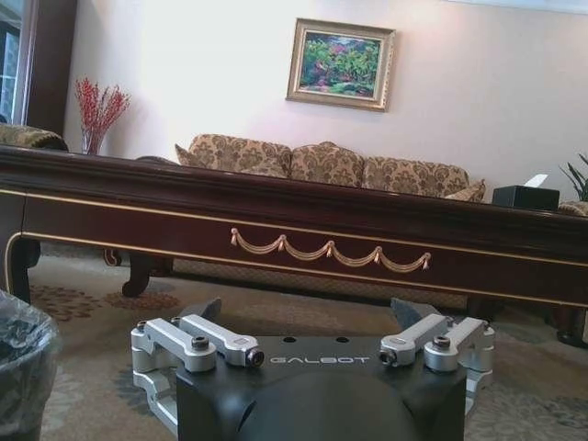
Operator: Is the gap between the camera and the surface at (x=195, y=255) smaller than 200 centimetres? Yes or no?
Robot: Yes
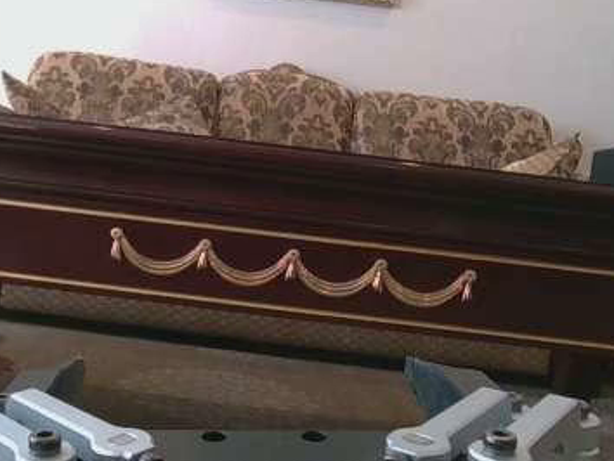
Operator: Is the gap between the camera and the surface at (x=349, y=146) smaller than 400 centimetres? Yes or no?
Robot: Yes
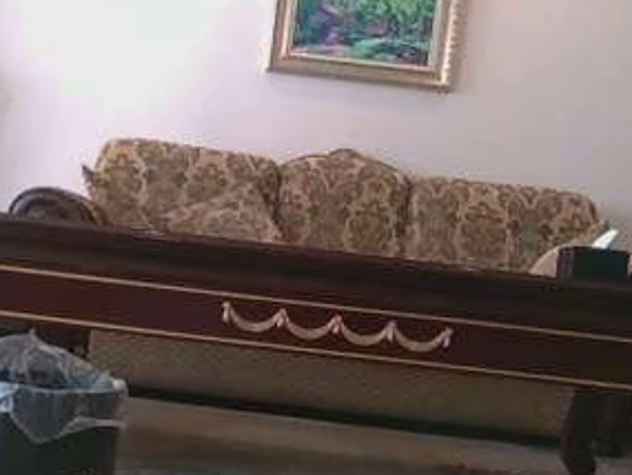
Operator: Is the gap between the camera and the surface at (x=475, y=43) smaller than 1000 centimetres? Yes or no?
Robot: Yes
